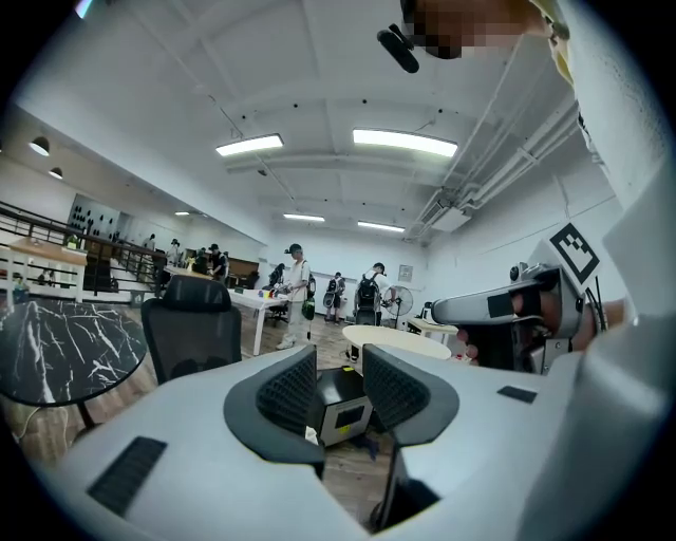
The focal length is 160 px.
- closest between the surface at <401, 217> and the surface at <269, 223>: the surface at <401, 217>
- camera-to-surface at <382, 155> distance: 2.9 m
- camera-to-surface at <349, 236> distance: 6.3 m
- more distant of the surface at <355, 165> / the surface at <329, 189>: the surface at <329, 189>
- distance from camera to the surface at <237, 223>: 4.4 m
